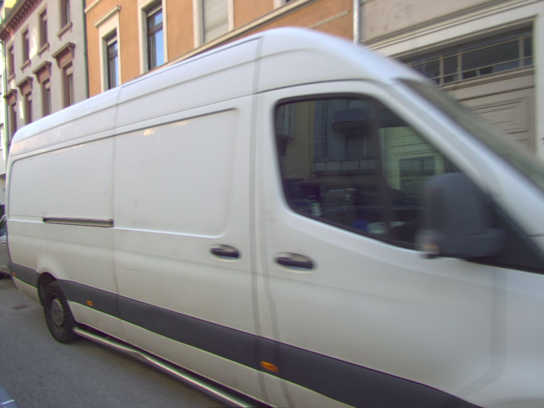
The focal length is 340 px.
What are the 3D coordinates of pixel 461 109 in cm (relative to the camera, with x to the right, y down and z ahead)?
(75, -37, 141)

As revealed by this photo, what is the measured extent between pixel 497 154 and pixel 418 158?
0.94ft

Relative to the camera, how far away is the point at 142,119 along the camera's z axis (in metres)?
2.58

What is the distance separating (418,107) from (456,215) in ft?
1.52

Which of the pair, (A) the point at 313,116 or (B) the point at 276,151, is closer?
(A) the point at 313,116

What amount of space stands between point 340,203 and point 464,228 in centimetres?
64

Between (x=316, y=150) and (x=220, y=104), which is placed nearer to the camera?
(x=316, y=150)

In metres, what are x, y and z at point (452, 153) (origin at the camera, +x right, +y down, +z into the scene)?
(0.69, -0.19, 1.35)

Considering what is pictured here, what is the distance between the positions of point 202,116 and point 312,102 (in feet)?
2.71

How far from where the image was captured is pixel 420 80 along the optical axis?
1495 millimetres

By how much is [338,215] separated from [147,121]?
4.73 feet

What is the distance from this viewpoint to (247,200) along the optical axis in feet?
6.64

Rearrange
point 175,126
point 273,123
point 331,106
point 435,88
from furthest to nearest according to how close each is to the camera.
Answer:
point 175,126 > point 273,123 > point 331,106 > point 435,88

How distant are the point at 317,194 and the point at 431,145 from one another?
583 millimetres

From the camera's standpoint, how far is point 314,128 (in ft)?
5.73

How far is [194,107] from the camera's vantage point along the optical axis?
2.05 meters

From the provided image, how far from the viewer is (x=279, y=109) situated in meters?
1.83

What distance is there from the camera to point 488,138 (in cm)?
133

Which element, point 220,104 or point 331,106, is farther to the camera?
point 220,104

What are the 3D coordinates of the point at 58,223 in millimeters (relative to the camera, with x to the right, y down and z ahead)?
(-2168, 196, 3317)

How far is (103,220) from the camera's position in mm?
2847

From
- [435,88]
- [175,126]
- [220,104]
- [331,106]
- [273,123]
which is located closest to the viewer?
[435,88]

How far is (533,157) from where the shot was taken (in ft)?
4.18
